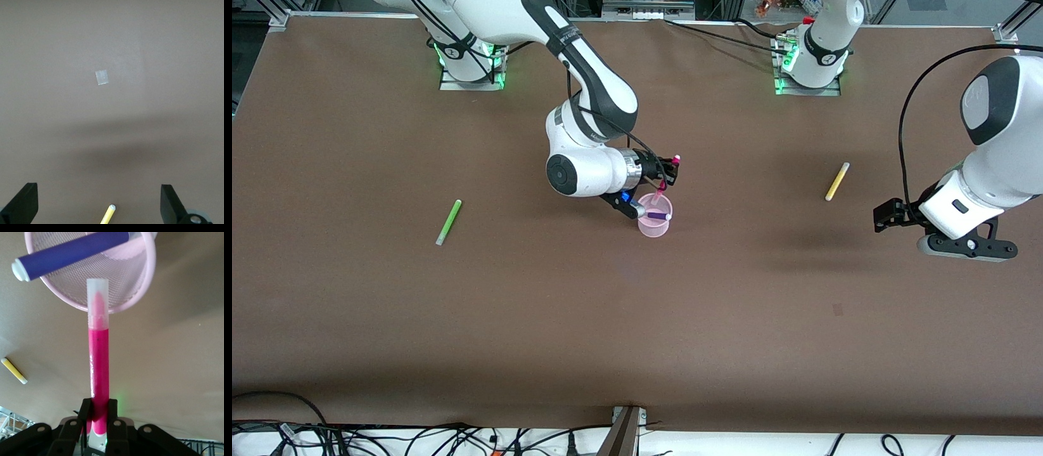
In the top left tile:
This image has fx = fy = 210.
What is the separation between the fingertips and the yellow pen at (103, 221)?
37.9 centimetres.

